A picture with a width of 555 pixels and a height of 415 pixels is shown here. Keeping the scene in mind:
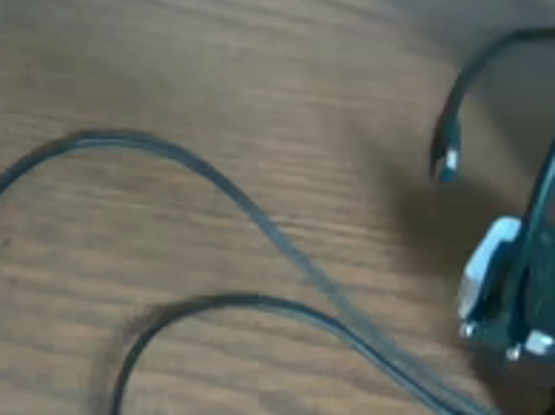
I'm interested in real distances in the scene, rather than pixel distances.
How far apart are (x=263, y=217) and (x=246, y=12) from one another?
109mm

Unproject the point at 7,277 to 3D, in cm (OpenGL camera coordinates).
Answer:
(-11.4, -2.9, -37.7)

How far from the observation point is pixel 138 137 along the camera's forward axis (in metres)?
0.422

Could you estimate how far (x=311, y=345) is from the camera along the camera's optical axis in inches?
16.73

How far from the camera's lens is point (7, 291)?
14.74 inches

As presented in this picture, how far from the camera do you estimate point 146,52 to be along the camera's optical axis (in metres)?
0.437

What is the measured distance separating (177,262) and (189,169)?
0.046m

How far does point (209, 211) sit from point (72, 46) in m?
0.100

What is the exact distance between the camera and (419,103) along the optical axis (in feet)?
1.618

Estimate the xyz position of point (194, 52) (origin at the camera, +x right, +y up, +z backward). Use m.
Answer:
(-0.042, 0.076, -0.448)

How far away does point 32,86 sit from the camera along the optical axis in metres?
0.408

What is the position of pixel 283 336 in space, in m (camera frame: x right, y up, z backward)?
(0.000, -0.057, -0.420)

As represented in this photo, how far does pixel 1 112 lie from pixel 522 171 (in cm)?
27.0

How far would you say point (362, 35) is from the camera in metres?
0.493

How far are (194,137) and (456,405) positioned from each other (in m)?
0.172

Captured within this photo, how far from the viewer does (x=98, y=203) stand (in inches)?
15.89

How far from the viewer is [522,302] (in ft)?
1.186
